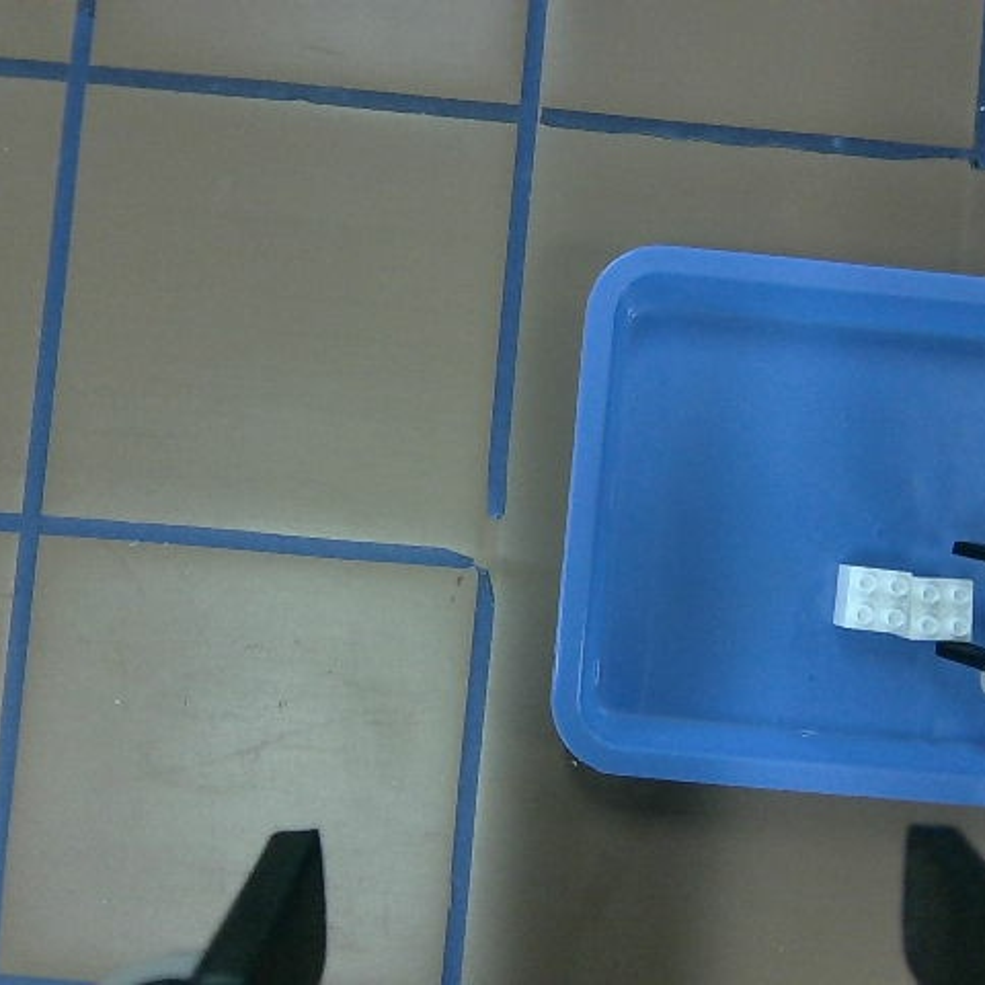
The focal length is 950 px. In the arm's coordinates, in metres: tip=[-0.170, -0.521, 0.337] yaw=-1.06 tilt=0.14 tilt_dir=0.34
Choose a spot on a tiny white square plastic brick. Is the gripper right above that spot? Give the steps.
Tiny white square plastic brick: pixel (879, 600)
Spot straight below the gripper: (556, 630)
Gap right in the image ≈ 0.167 m
Gap up in the image ≈ 0.013 m
Image right, in the arm's axes = (cos(yaw), sin(yaw)) = (cos(-1.06), sin(-1.06)) = (0.489, -0.872)
Image up, in the arm's axes = (-sin(yaw), cos(yaw)) = (0.872, 0.489)
Move = gap right × image right + gap up × image up = 0.167 × (0.489, -0.872) + 0.013 × (0.872, 0.489) = (0.093, -0.139) m
New position = tip + move = (-0.170, -0.521) + (0.093, -0.139) = (-0.077, -0.660) m
Distance to move = √(0.093² + (-0.139)²) = 0.167 m
Lined up (within 0.02 m)? 0.167 ≥ 0.02, so no
